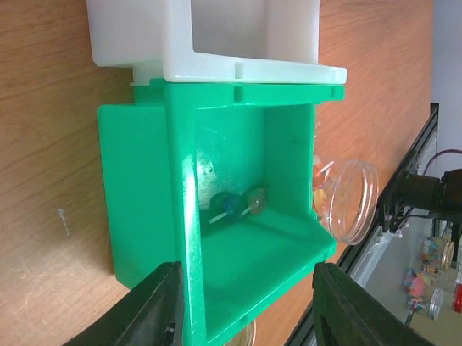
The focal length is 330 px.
[request] What is the fingertip distance to the green bin seen at (145, 204)?
[reply] Measured at the fingertips, my distance to the green bin seen at (145, 204) is 7.7cm.
